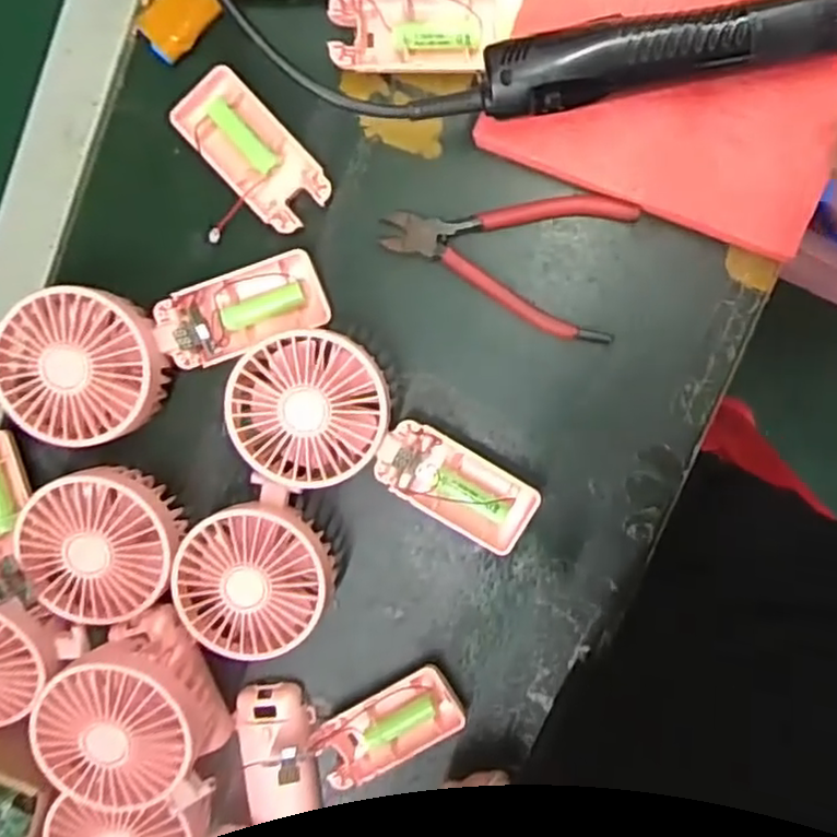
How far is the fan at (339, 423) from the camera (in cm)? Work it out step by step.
Opposite edges: (249, 348), (501, 556)
Physical size: about 19.5 cm
Size in pixels = sqrt((501 - 249)^2 + (556 - 348)^2) = 327 px
Focal length: about 720 px
Distance from the camera = focal length * physical size / size in pixels = 720 * 19.5 / 327 = 42.9 cm
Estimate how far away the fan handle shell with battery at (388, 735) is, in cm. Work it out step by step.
Opposite edges: (325, 776), (459, 700)
Physical size: about 9.9 cm
Size in pixels = sqrt((459 - 325)^2 + (776 - 700)^2) = 154 px
Distance from the camera = focal length * physical size / size in pixels = 720 * 9.9 / 154 = 46.3 cm
